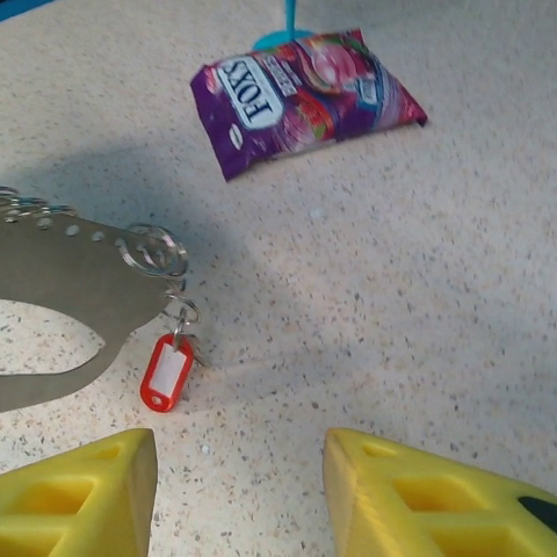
[request] An arrow drawn on the photo from the snack packet located at (315, 92) to the red-tagged key located at (170, 366) points which way horizontally, right or left?
[reply] Left.
[request] Which is nearer to bumping into the bottom border of the picture: the red-tagged key located at (170, 366) or the snack packet located at (315, 92)?
[reply] The red-tagged key.
[request] To widen the gap between the red-tagged key located at (170, 366) and the snack packet located at (315, 92) by nudging only the snack packet located at (315, 92), which side of the snack packet located at (315, 92) do you touch, right or left, in the camera's view?
[reply] Left.
